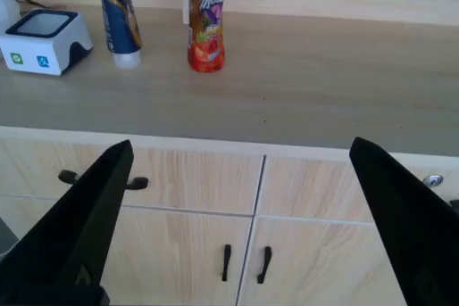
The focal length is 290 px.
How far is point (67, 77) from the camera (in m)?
0.478
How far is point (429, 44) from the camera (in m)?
0.613
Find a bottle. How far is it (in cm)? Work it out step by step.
Location: (206, 50)
Opposite edges: (189, 36), (222, 36)
Size in pixels = 222 − 189 = 33 px
Real size ≈ 5.2 cm
Depth = focal length × real size ÷ size in pixels = 290 × 5.2 ÷ 33 = 45.7 cm
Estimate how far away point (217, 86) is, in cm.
46.9
